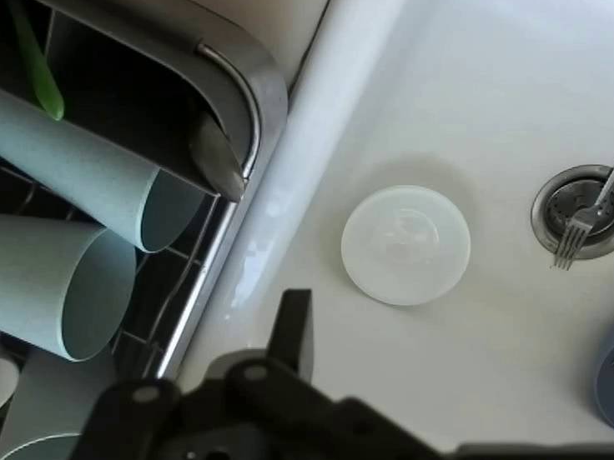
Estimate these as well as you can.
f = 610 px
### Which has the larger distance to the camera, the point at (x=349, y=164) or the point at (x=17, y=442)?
the point at (x=349, y=164)

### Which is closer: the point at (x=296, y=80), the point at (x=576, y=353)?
the point at (x=296, y=80)

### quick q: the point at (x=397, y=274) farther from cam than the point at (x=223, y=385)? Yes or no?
yes

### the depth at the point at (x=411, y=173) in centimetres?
64.4 centimetres

